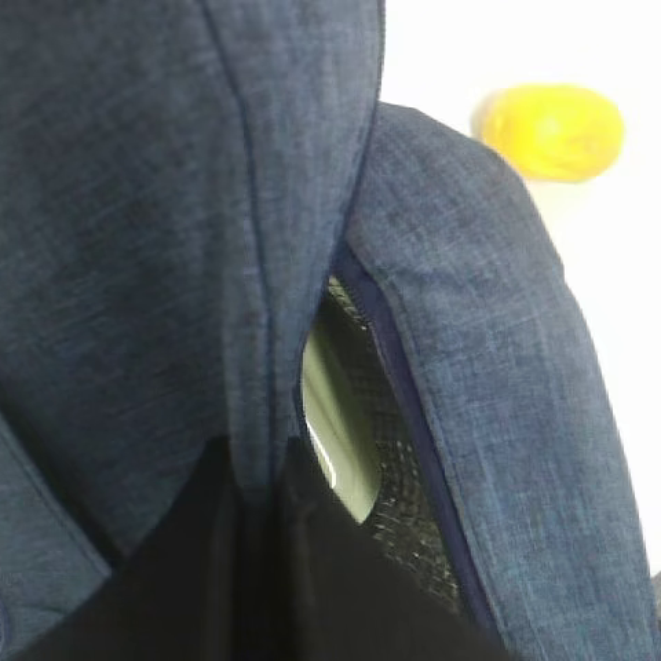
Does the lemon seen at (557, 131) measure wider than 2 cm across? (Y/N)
Y

